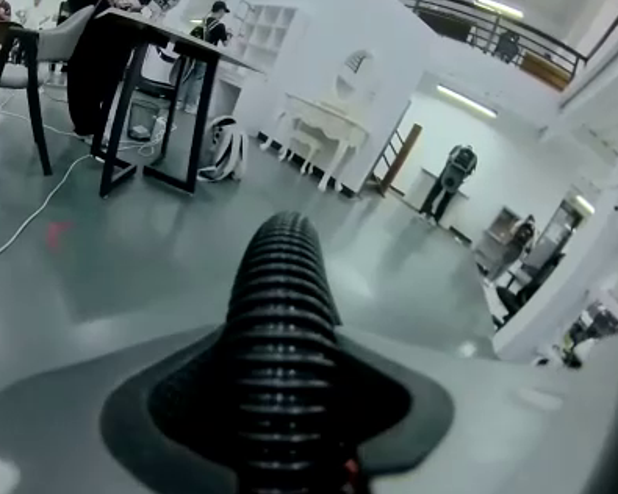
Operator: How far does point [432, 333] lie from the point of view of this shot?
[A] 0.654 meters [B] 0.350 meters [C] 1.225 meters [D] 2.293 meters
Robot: C
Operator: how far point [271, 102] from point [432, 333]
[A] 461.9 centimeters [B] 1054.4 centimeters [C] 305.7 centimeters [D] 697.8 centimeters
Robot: C
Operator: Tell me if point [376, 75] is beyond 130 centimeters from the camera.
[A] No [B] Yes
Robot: B
